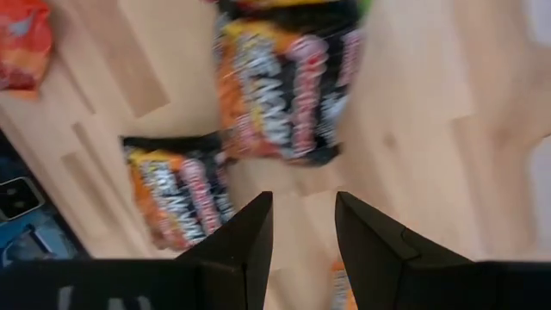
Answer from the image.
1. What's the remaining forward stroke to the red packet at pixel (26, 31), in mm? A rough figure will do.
187 mm
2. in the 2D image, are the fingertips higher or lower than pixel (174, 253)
higher
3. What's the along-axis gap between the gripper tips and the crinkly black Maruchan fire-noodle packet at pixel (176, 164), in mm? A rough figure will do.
152 mm
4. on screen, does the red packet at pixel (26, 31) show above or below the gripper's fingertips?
above
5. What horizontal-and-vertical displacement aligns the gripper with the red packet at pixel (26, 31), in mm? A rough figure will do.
247 mm to the left; 75 mm up
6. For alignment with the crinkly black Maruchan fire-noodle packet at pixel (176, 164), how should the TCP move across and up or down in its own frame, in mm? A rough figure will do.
108 mm to the left; 45 mm down
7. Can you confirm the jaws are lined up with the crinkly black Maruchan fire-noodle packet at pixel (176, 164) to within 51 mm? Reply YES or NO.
NO
